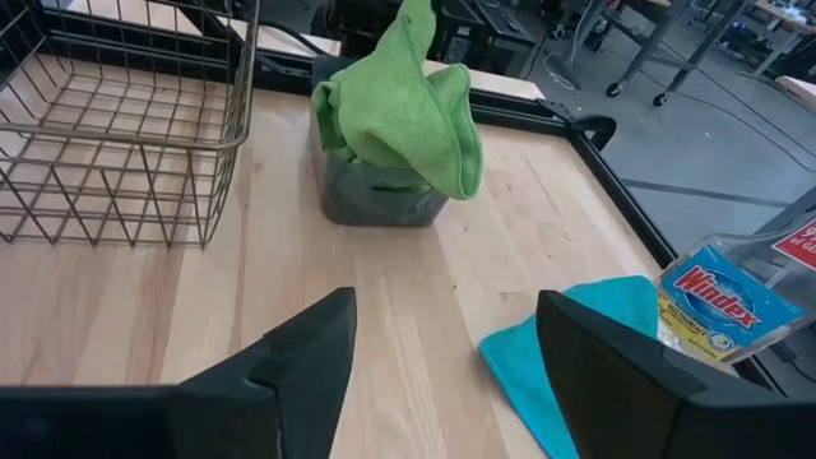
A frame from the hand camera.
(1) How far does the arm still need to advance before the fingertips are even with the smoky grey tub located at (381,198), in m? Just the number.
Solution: 0.271
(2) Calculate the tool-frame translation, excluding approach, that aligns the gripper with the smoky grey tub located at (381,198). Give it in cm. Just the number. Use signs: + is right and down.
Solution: -3.8, 4.9
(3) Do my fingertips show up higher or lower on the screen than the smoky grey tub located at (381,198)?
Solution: lower
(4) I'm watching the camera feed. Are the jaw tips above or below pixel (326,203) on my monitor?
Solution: below
